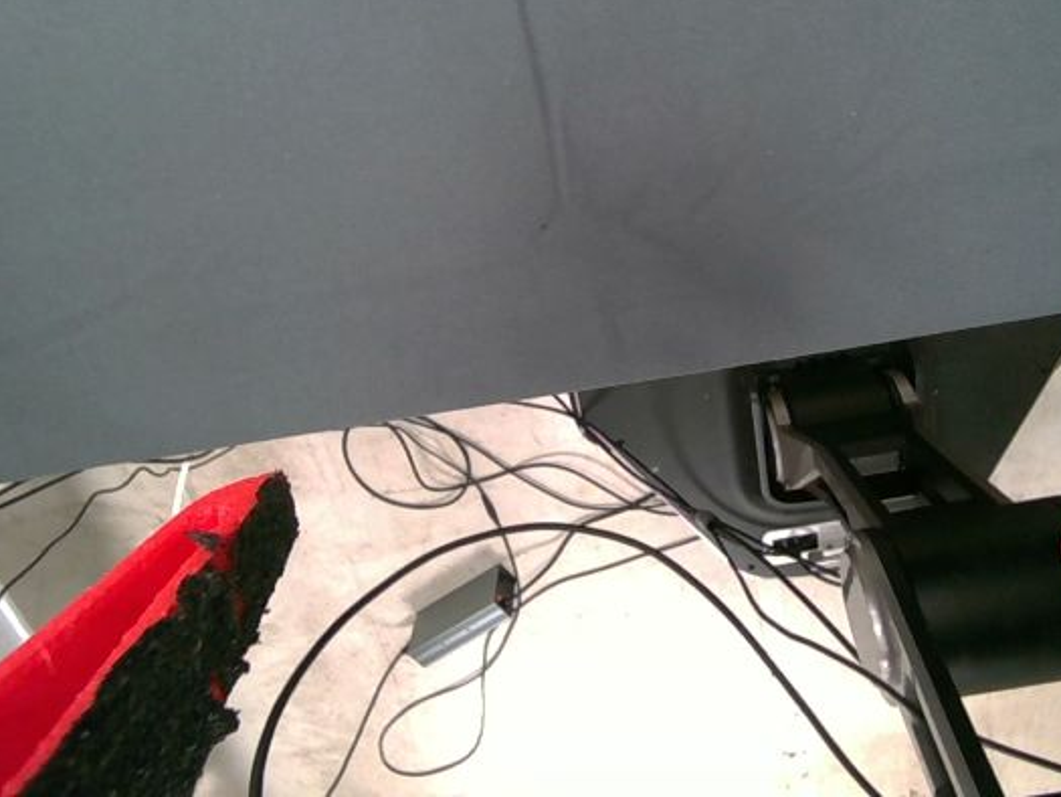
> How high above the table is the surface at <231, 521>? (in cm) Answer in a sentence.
It's 19.9 cm up.
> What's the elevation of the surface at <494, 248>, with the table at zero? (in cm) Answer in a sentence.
It's 0.0 cm up.
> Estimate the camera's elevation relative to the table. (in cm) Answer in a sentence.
It's 26.5 cm up.
